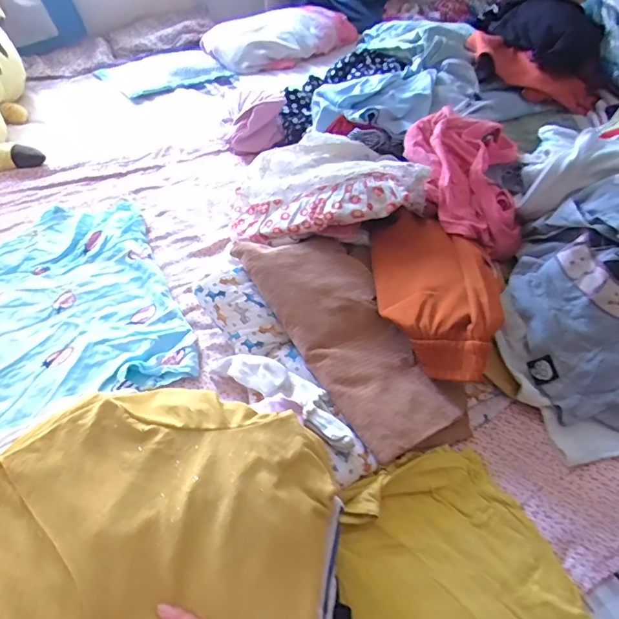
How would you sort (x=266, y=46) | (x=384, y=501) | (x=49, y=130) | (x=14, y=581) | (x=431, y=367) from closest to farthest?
1. (x=14, y=581)
2. (x=384, y=501)
3. (x=431, y=367)
4. (x=49, y=130)
5. (x=266, y=46)

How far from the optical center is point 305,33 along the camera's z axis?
1.41m

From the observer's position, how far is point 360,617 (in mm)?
433

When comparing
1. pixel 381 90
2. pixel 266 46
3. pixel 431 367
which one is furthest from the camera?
pixel 266 46

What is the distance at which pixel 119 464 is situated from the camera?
396mm

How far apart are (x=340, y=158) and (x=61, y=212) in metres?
0.49

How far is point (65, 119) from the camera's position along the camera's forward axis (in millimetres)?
1159

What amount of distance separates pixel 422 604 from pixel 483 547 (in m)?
0.09

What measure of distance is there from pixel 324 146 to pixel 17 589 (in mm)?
629

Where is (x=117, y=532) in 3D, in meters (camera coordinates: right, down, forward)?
(-0.147, 0.171, 0.361)

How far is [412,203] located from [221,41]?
96.1cm

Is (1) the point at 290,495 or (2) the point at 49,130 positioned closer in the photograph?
(1) the point at 290,495

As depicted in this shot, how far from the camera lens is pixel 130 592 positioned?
34.4 cm

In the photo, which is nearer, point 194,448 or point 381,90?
point 194,448

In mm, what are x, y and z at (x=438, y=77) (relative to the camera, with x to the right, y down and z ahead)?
(243, -438, 887)

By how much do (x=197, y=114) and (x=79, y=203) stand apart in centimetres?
38.1

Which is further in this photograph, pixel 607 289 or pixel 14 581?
pixel 607 289

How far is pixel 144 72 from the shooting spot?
4.406 ft

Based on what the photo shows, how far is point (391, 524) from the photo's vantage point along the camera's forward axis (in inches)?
18.82

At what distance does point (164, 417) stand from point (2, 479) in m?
0.13

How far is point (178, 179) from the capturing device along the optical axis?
0.96 meters

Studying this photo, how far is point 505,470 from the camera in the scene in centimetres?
54.0

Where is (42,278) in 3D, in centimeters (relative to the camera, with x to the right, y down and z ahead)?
(-40.7, -4.7, 71.9)
